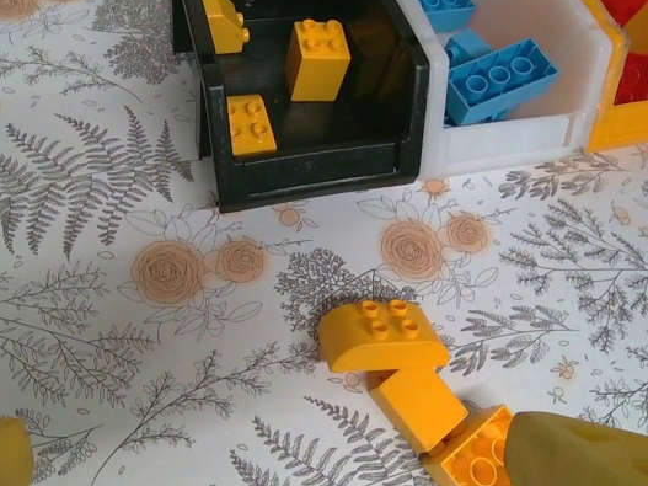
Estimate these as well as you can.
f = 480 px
Query: To make the centring error on the white bin at (502, 139) worse, should the camera be rotated left or right?
Result: left
Query: Would taping a card over the left half of the image leave the white bin at (502, 139) mostly uncovered?
Result: yes
